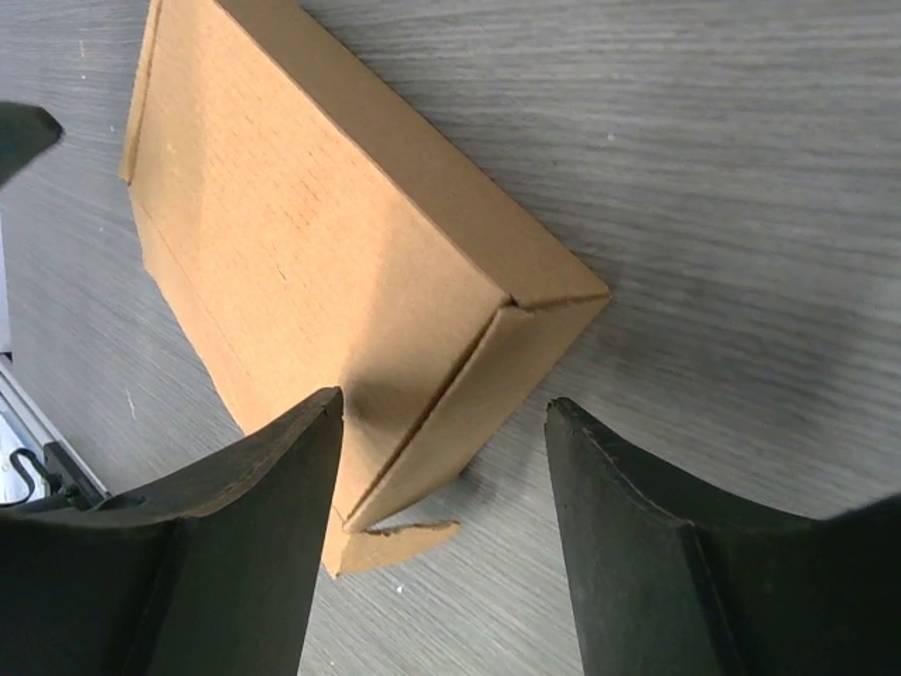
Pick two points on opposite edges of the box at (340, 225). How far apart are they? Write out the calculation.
Physical span ≈ 12.2 cm
Endpoints: (208, 370), (430, 127)
Apparent span = sqrt((430 - 208)^2 + (370 - 127)^2) = 329 px
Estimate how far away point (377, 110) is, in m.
0.17
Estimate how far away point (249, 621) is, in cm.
8.1
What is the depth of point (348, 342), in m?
0.15
